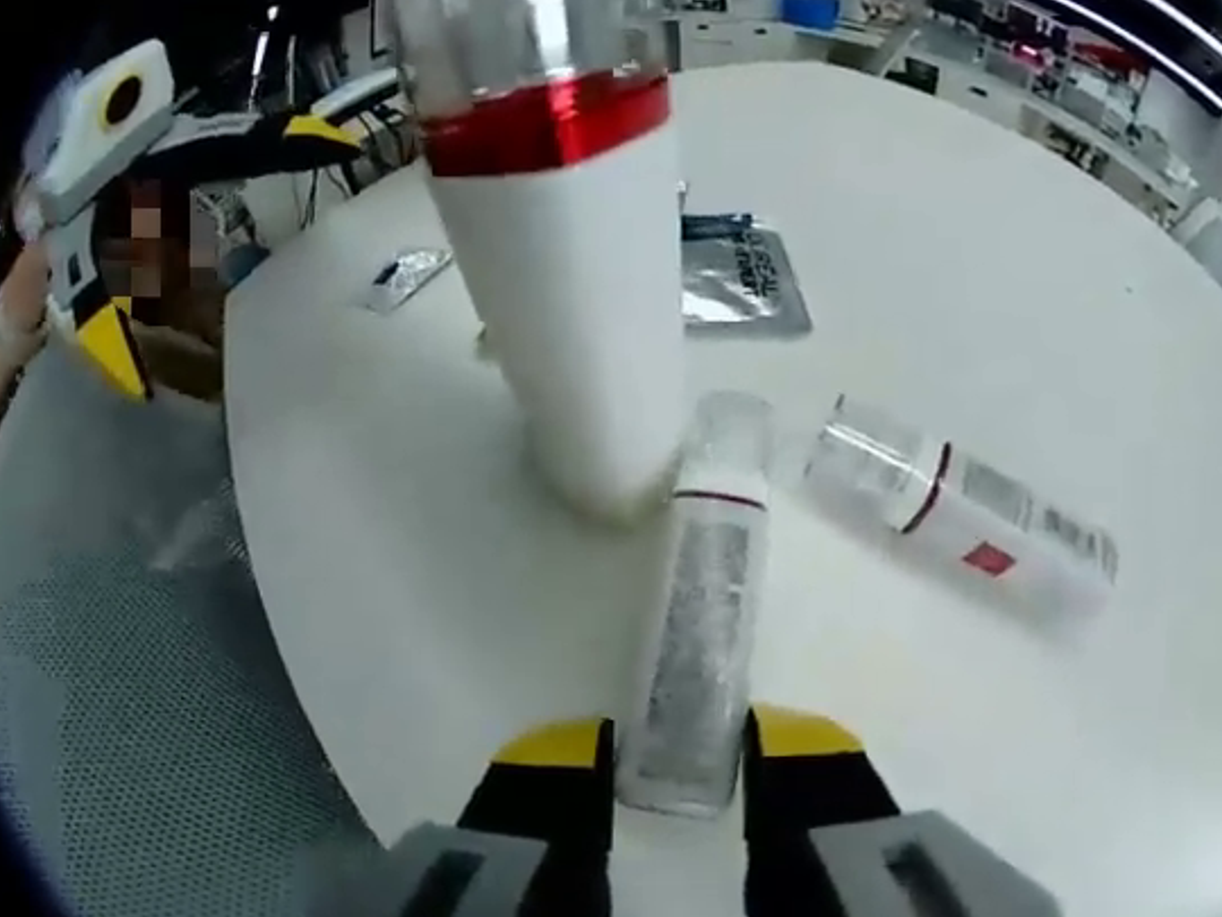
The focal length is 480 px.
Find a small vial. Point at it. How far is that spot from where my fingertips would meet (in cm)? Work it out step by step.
Where the fingertips would meet: pixel (720, 697), depth ≈ 12.8 cm
Small vial: pixel (677, 761), depth ≈ 9.4 cm
Forward = object depth - fingertip depth = 9.4 - 12.8 = -3.4 cm
Right of the fingertips ≈ -1.2 cm
Down from the fingertips ≈ 0.2 cm
Total distance = sqrt(forward^2 + right^2 + down^2) = sqrt((-3.4)^2 + (-1.2)^2 + 0.2^2) = 3.6 cm
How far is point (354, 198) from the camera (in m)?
0.369
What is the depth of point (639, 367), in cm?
10.4
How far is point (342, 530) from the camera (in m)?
0.163
